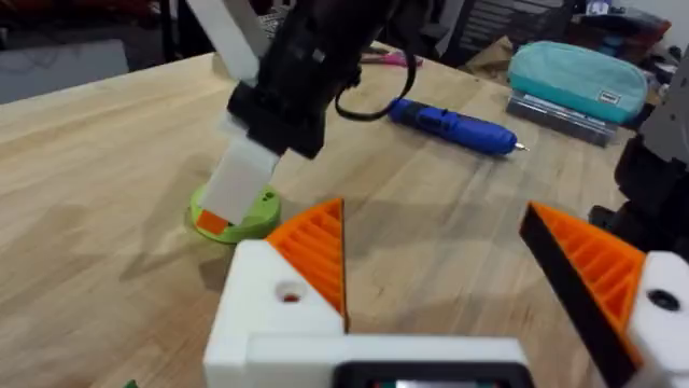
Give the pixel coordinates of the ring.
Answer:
[252, 223]

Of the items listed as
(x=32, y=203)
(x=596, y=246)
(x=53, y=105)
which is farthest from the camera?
(x=53, y=105)

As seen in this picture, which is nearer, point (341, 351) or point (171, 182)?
point (341, 351)

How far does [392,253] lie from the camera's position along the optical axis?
405 mm

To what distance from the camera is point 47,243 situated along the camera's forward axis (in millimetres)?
342

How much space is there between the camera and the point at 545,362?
33.3cm

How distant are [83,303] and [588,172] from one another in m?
0.687

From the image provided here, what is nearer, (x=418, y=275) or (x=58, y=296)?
(x=58, y=296)

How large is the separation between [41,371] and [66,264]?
0.095 m

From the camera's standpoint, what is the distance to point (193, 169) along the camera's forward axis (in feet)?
1.504

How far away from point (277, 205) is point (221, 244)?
0.067 m

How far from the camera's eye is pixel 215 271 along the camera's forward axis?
1.146 feet

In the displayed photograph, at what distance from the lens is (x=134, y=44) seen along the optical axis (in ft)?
9.411

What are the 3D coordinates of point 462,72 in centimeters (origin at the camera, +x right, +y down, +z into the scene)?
(28.4, -29.4, 92.1)

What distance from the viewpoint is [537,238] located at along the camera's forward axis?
0.523 feet

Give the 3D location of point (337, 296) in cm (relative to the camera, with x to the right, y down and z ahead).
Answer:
(-0.1, 2.8, 11.2)

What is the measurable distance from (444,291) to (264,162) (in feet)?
0.712

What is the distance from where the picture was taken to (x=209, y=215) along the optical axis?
299 mm
